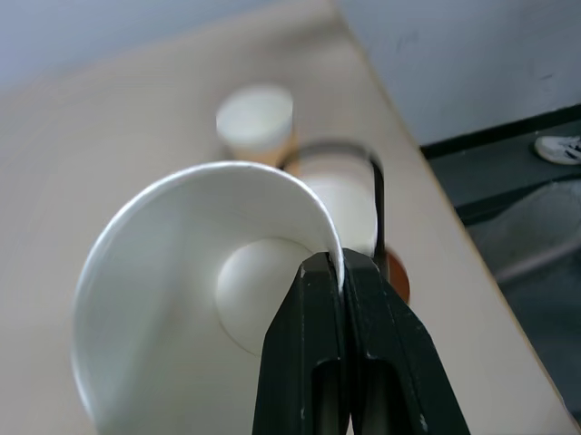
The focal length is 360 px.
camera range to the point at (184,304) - 12.9 centimeters
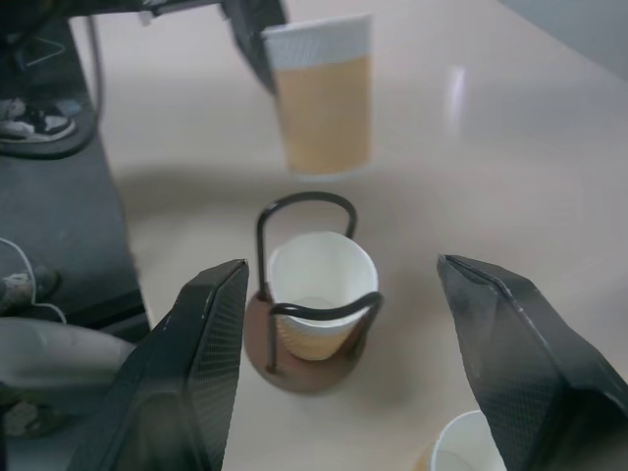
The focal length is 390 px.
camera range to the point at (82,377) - 44.5 centimeters
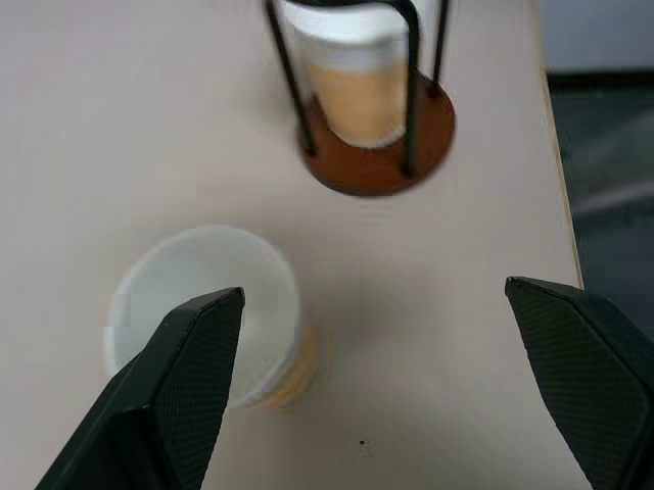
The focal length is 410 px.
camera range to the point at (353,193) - 25.4 centimeters
